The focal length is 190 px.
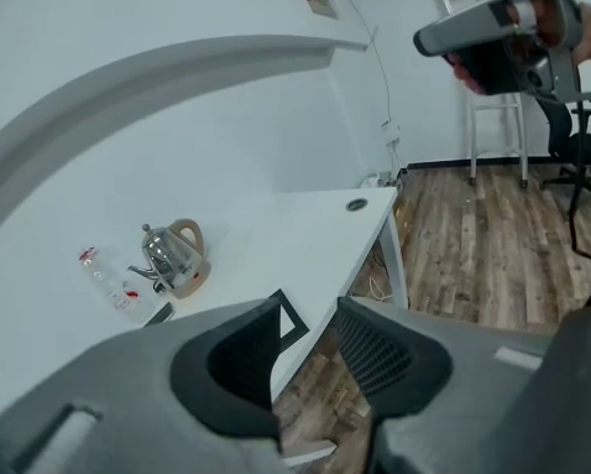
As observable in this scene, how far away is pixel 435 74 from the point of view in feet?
3.539

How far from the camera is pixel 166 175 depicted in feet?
1.838

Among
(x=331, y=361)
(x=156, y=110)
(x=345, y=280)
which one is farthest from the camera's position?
(x=331, y=361)

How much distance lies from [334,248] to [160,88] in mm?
792

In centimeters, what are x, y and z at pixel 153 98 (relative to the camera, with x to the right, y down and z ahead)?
(-51.1, -45.9, 46.4)

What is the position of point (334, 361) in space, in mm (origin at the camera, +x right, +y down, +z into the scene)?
(191, 665, 894)

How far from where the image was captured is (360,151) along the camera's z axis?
139.7 centimetres

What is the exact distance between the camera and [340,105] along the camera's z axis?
116.6cm

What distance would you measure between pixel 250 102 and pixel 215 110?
0.181 meters

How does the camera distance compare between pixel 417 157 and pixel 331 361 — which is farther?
pixel 417 157

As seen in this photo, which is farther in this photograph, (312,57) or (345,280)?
(312,57)

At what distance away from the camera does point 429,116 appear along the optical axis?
1391 millimetres

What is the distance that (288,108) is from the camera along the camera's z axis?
2.809 feet

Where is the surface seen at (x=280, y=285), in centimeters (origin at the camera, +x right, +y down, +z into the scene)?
(-3.3, 10.3, 39.7)

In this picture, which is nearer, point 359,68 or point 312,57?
point 312,57

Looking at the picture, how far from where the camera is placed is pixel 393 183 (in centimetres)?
155.4

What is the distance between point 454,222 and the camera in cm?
116.0

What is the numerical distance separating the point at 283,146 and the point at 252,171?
0.230 m

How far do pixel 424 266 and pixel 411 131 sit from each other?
1.505m

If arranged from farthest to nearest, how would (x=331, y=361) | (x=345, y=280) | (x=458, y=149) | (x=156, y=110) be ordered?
(x=458, y=149), (x=331, y=361), (x=156, y=110), (x=345, y=280)

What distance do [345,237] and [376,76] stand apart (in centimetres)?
194.8

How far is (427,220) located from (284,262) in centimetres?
140.6

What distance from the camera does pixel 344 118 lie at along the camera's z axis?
1.209m
